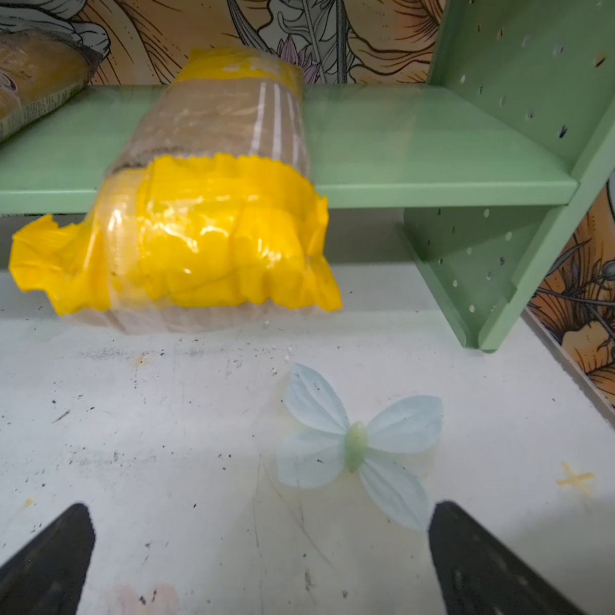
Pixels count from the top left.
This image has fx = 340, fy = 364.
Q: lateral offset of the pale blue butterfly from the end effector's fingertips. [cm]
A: right by 4.8 centimetres
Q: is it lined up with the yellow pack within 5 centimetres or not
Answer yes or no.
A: no
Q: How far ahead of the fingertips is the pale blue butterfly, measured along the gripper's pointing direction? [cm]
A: 9.5 centimetres
